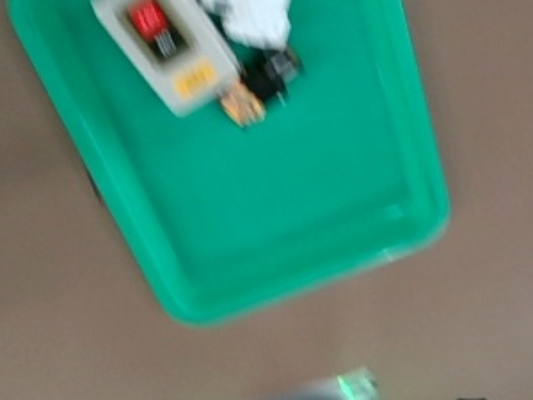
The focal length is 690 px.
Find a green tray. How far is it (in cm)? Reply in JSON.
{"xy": [240, 219], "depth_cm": 60.2}
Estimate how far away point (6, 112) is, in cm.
52.1
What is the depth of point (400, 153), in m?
0.60
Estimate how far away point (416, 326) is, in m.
0.70
